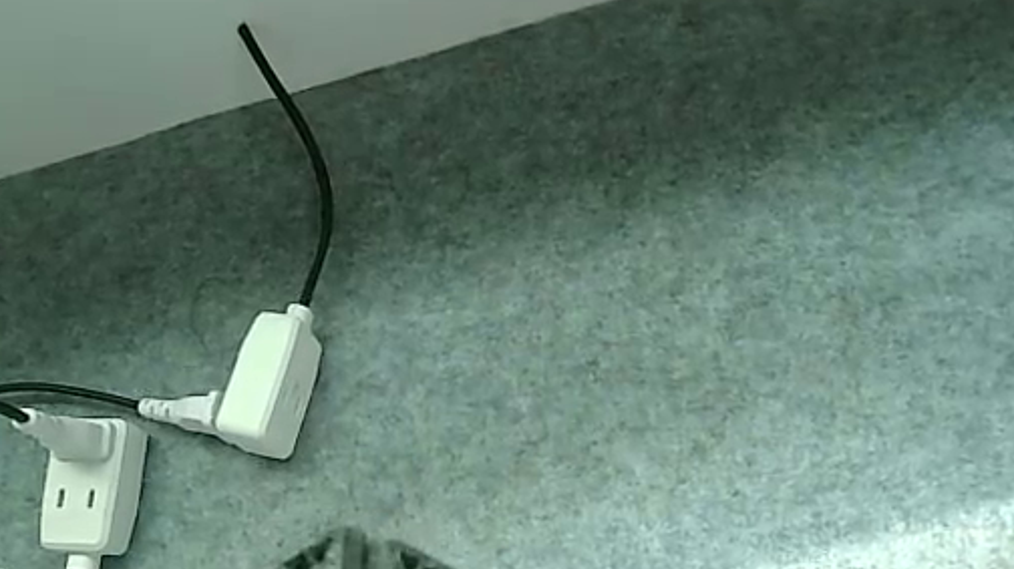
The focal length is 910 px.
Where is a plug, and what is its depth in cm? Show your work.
Position in the image: (89, 497)
Edges: (45, 488), (137, 501)
Size in pixels = √((137 − 45)² + (501 − 488)²) = 93 px
Real size ≈ 3.3 cm
Distance = focal length × real size ÷ size in pixels = 910 × 3.3 ÷ 93 = 32.3 cm
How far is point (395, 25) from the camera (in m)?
0.387
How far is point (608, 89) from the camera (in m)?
0.383
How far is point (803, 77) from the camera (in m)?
0.369
